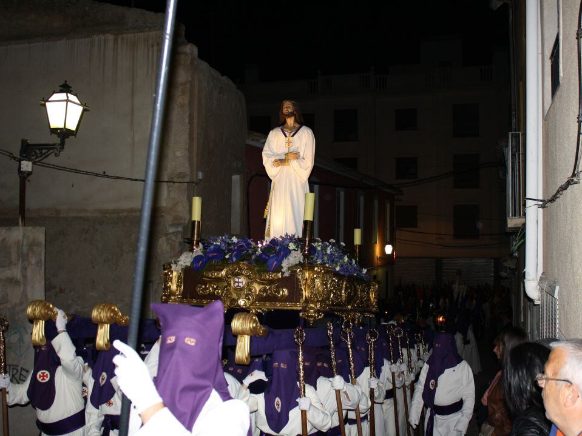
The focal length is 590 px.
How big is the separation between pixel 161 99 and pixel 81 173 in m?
9.32

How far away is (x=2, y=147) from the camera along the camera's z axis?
11.3 metres

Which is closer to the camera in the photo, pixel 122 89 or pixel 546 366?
pixel 546 366

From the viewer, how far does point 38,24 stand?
11431 mm

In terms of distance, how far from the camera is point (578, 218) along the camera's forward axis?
3.54 m

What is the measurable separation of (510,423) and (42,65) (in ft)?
33.3

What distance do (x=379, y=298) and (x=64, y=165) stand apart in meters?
15.7

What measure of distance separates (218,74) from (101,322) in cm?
747

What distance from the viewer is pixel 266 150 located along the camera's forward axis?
7.04 metres

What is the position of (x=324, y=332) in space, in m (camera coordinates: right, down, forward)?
(0.35, 1.16, 6.03)

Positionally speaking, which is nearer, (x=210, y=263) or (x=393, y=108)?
(x=210, y=263)

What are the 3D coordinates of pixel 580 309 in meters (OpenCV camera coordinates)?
(1.71, 0.54, 3.50)

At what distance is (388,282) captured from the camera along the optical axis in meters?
26.7

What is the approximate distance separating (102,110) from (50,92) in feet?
4.01

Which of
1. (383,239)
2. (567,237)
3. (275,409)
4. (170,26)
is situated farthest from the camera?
(383,239)

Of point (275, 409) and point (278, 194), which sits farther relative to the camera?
point (278, 194)

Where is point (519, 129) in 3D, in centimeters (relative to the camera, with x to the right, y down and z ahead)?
(418, -162, 1088)

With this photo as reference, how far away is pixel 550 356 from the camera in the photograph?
100.0 inches

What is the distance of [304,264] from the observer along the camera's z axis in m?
5.70

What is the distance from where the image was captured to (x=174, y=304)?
10.9 ft

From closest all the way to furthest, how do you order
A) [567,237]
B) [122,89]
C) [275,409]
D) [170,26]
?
[170,26], [567,237], [275,409], [122,89]

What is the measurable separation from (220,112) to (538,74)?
695cm

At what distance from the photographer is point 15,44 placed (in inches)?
448
